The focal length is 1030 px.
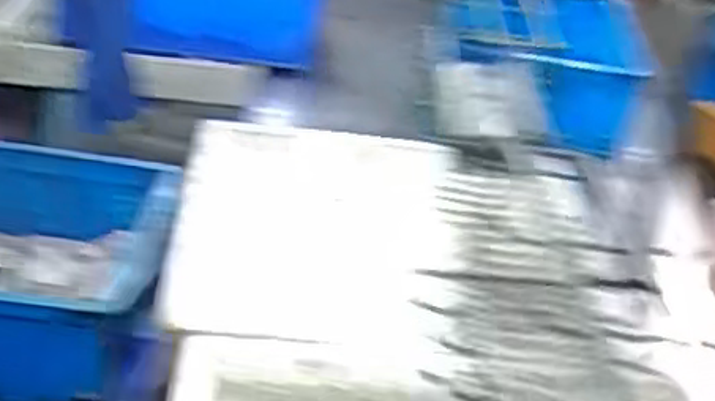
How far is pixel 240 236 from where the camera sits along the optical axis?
56.98 inches

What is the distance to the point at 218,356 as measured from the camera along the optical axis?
1062 millimetres

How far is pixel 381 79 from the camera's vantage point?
187.9cm

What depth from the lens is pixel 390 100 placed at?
187.4 centimetres

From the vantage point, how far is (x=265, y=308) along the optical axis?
1400mm

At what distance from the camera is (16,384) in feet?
3.761

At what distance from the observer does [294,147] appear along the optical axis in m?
1.492

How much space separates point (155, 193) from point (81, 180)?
116mm

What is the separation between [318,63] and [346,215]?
1.734ft

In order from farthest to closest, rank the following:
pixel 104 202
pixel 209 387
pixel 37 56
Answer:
1. pixel 37 56
2. pixel 104 202
3. pixel 209 387

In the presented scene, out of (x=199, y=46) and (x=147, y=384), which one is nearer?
(x=147, y=384)

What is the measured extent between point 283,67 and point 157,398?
879mm

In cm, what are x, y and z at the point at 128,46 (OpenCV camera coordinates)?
(-42.4, -28.5, 189.8)

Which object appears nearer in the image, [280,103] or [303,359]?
[303,359]

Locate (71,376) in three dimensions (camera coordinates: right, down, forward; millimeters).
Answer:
(-316, 195, 1138)

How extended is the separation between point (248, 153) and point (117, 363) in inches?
17.49

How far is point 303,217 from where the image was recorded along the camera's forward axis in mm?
1448

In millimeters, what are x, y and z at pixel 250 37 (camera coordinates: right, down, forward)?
(-198, -301, 1890)

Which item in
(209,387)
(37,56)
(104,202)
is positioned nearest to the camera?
(209,387)

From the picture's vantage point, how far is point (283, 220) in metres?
1.449

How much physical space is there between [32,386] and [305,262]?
0.419 m

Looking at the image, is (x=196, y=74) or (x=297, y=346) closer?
(x=297, y=346)

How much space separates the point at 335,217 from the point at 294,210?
0.060 metres
